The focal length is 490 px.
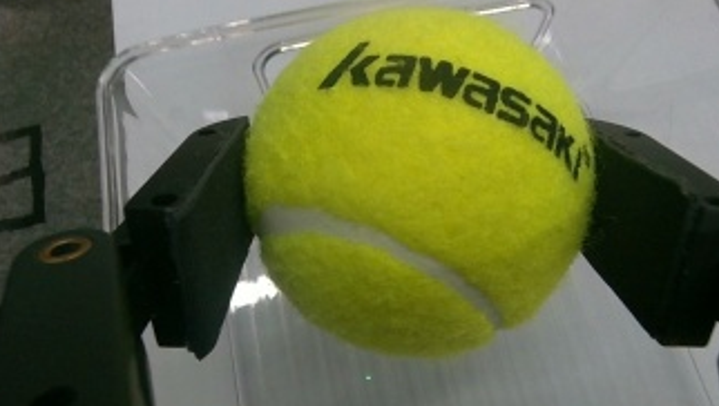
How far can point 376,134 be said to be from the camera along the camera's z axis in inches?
3.05

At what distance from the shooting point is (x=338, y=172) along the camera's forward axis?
79 mm

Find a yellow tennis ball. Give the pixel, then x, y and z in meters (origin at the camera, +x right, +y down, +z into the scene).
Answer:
(420, 179), at (0.010, -0.004, 0.075)

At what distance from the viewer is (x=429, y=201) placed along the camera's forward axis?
2.97 inches

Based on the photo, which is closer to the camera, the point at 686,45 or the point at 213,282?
the point at 213,282

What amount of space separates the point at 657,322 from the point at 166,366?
14.3 cm

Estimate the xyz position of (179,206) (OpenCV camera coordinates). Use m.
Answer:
(-0.027, 0.000, 0.075)

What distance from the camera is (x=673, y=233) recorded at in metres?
0.08

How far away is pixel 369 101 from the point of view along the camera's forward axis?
79 millimetres

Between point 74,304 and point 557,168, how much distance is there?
7.5cm

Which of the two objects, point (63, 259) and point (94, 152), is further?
point (94, 152)

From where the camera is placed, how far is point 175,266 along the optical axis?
0.251ft

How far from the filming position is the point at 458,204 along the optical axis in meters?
0.07

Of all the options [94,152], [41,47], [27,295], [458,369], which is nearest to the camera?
[27,295]

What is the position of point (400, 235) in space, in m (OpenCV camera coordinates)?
(0.007, 0.005, 0.077)

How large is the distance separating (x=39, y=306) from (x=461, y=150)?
0.06 m

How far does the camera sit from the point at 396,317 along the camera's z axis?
84 millimetres

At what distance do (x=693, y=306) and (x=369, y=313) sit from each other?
55 mm
